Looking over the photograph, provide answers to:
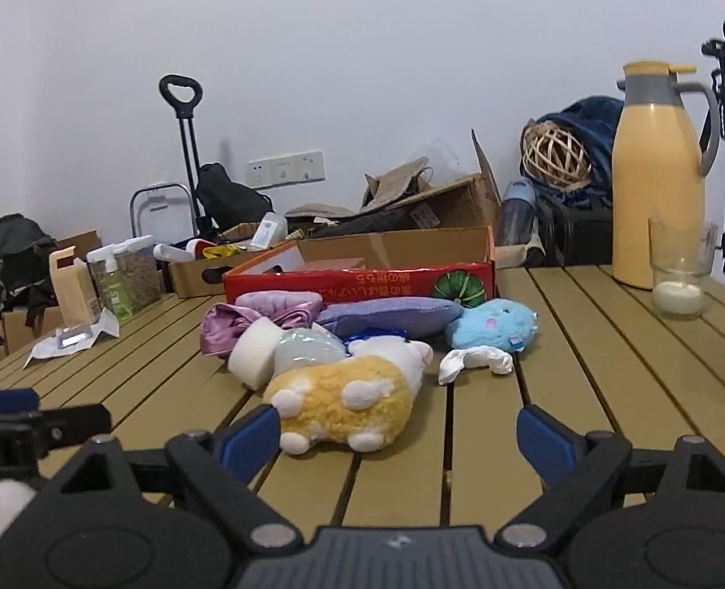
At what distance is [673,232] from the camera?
358 mm

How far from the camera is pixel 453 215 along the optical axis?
819 mm

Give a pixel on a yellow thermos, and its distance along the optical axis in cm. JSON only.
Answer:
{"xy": [658, 177], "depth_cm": 42.0}

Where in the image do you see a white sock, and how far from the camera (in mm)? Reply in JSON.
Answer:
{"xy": [497, 361], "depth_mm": 334}

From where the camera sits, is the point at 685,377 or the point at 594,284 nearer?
the point at 685,377

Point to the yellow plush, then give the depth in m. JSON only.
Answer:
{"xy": [342, 401], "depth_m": 0.257}

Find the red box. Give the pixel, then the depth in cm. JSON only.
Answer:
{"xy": [360, 283], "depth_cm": 46.2}

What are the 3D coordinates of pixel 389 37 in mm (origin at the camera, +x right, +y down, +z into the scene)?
(61, -740, 1068)

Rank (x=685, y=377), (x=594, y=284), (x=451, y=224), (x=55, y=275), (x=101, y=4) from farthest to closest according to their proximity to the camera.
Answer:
1. (x=101, y=4)
2. (x=451, y=224)
3. (x=55, y=275)
4. (x=594, y=284)
5. (x=685, y=377)

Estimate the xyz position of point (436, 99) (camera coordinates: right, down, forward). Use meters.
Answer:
(0.198, -0.551, 1.099)

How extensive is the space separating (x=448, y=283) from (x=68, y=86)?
1.768m

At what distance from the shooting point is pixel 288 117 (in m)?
1.202

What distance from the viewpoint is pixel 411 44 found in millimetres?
1062

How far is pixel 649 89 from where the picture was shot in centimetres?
41.0

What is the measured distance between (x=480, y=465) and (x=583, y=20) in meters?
1.263

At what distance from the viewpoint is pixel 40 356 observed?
21.02 inches

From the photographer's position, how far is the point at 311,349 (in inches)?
12.84

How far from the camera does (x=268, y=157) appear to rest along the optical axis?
1.253 m

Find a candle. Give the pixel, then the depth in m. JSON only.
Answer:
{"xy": [681, 269], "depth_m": 0.361}

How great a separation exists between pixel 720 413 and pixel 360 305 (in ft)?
1.082

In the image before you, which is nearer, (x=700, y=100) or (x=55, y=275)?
(x=55, y=275)

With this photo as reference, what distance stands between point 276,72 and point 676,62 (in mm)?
1228
